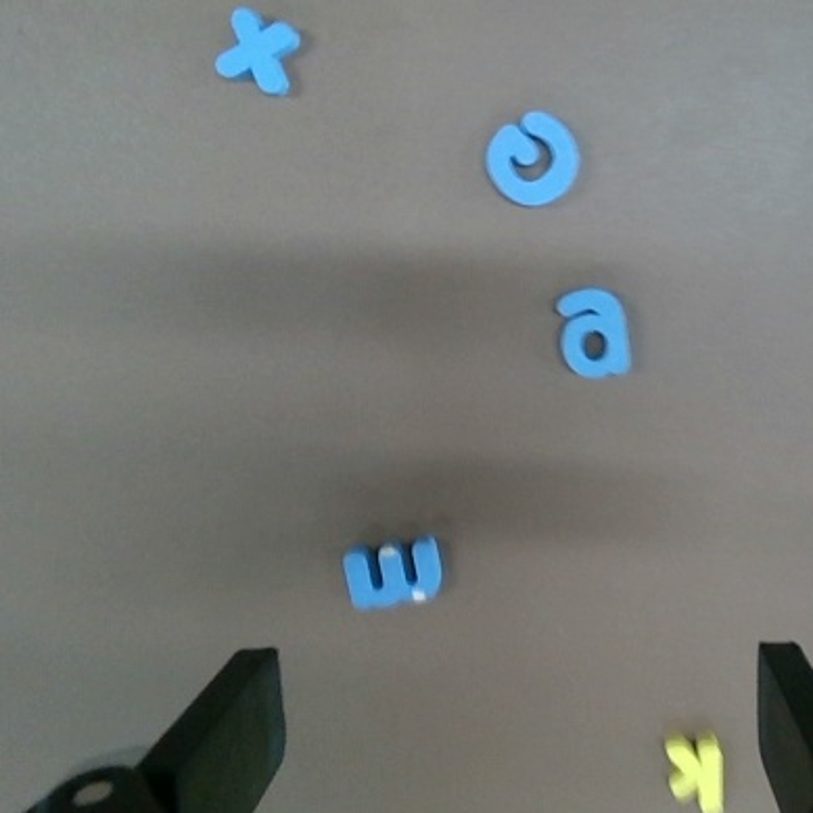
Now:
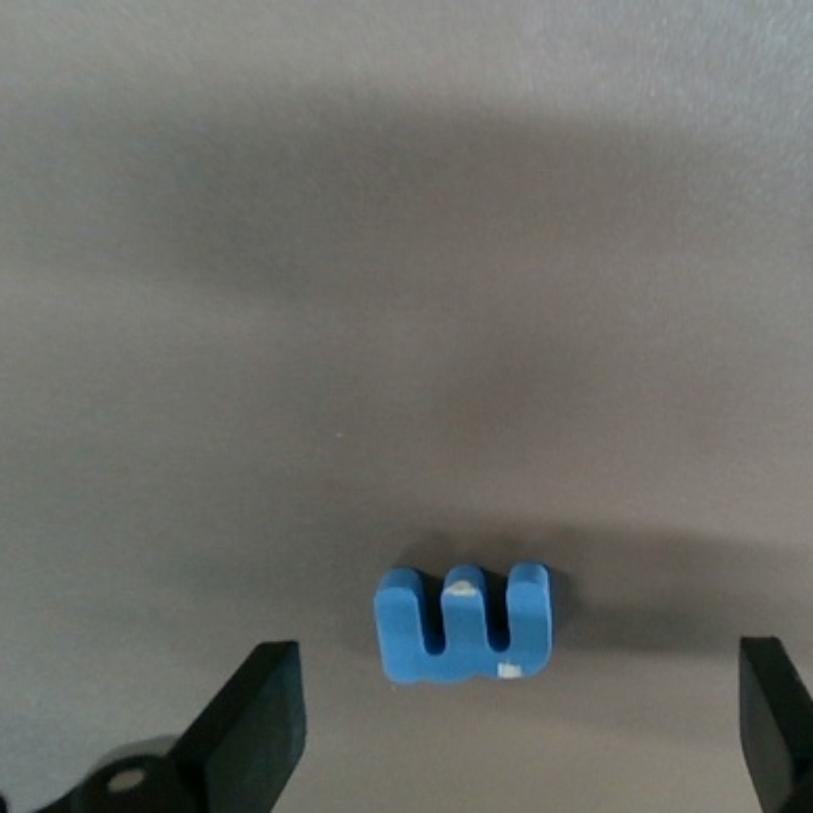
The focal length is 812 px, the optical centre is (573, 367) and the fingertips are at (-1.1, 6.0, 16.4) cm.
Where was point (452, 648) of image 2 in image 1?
[387, 585]
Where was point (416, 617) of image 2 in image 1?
[366, 568]
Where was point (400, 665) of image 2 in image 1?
[360, 599]
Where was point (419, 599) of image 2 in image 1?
[367, 558]
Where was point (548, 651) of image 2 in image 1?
[439, 580]
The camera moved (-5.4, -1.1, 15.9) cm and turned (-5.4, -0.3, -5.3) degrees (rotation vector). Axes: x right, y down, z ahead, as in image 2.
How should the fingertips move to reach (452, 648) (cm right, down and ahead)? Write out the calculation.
In image 1: (387, 585)
Lens distortion: small
With the camera's turn undone = (387, 585) rotated by (5.4, 0.3, 5.3) degrees = (380, 487)
Shift in y = 487 - 648 = -161 px
Pixels from centre = 487 - 367 = 120 px
Depth = (focal length × move down - pixels from centre × move ahead) / shift = (812 × (-1.1) - 120 × 15.9) / (-161) = (-893.2 - 1908) / (-161) = -2801.2 / (-161) = 17.4 cm
Right of the camera = (x - centre x) × depth / focal length = (452 - 573) × 17.4 / 812 = -2.6 cm
Down from the camera = (y - centre y) × depth / focal length = (648 - 367) × 17.4 / 812 = 6.0 cm
From the fingertips = (right, down, depth) - fingertips = (-2.6, 6.0, 17.4) - (-1.1, 6.0, 16.4) = (-1.5, 0.0, 1.0) cm
Between the fingers? maybe
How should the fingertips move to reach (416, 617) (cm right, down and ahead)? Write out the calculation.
In image 1: (366, 568)
Lens distortion: small
With the camera's turn undone = (366, 568) rotated by (5.4, 0.3, 5.3) degrees = (360, 469)
Shift in y = 469 - 617 = -148 px
Pixels from centre = 469 - 367 = 102 px
Depth = (focal length × move down - pixels from centre × move ahead) / shift = (812 × (-1.1) - 102 × 15.9) / (-148) = (-893.2 - 1621.8) / (-148) = -2515 / (-148) = 17.0 cm
Right of the camera = (x - centre x) × depth / focal length = (416 - 573) × 17.0 / 812 = -3.3 cm
Down from the camera = (y - centre y) × depth / focal length = (617 - 367) × 17.0 / 812 = 5.2 cm
From the fingertips = (right, down, depth) - fingertips = (-3.3, 5.2, 17.0) - (-1.1, 6.0, 16.4) = (-2.2, -0.8, 0.6) cm
Between the fingers? maybe
